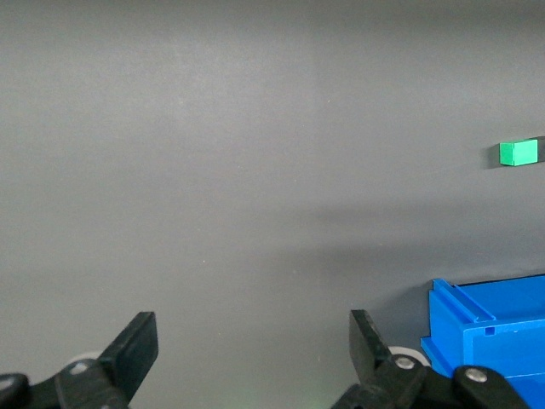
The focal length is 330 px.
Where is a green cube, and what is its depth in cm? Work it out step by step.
Pixel: (517, 152)
Edge pixels: (518, 141), (519, 164)
Span in pixels = √((519 - 518)² + (164 - 141)²) = 23 px
Actual span ≈ 3.7 cm
Depth = focal length · actual span / span in pixels = 330 · 3.7 / 23 = 53.1 cm
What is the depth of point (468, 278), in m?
0.583
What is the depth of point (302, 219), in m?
0.561
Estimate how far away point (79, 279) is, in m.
0.587
